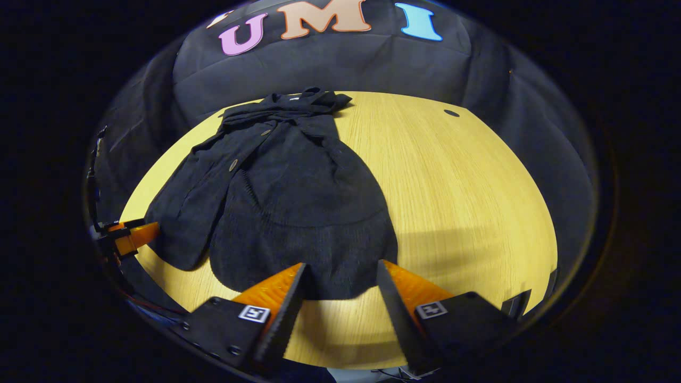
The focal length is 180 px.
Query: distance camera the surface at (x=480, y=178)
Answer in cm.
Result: roughly 19.6 centimetres
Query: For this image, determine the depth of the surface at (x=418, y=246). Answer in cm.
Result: roughly 14.6 centimetres
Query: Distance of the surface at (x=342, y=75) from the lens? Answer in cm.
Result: roughly 47.5 centimetres
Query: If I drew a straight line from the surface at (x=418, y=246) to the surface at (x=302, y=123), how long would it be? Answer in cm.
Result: roughly 29.7 centimetres
